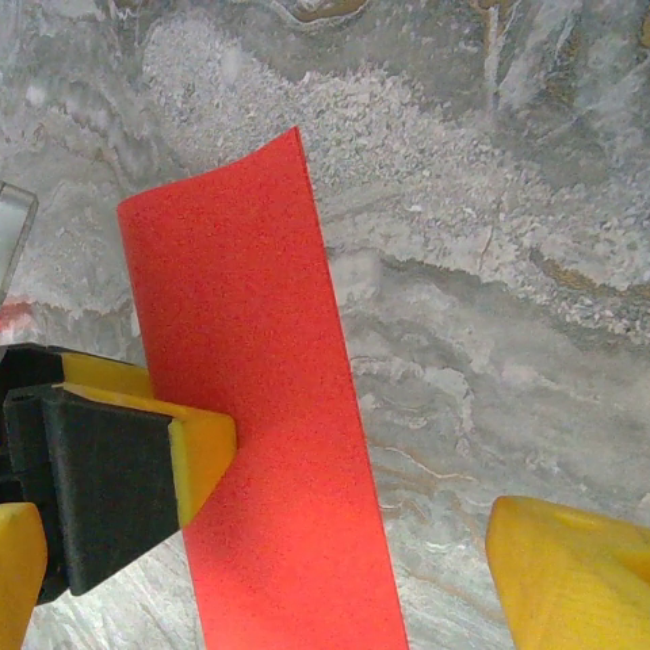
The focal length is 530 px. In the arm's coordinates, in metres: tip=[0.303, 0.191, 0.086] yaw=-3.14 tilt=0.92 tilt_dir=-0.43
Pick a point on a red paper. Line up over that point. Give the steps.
Red paper: pixel (259, 405)
Going straight down, the gripper lands at: (471, 440)
Error right in the picture ≈ -0.080 m
Error up in the picture ≈ -0.004 m
Picture right, in the arm's axes = (cos(yaw), sin(yaw)) = (cos(-3.14), sin(-3.14)) = (-1.000, -0.002)
Picture up, in the arm's axes = (-sin(yaw), cos(yaw)) = (0.002, -1.000)
Move = error right · picture right + error up · picture up = -0.080 · (-1.000, -0.002) + (-0.004) · (0.002, -1.000) = (0.080, 0.004) m
Target = tip + move = (0.303, 0.191) + (0.080, 0.004) = (0.383, 0.195) m
Distance to move = √(0.080² + 0.004²) = 0.080 m
Lined up to begin with (within 0.02 m)? 0.080 ≥ 0.02, so no
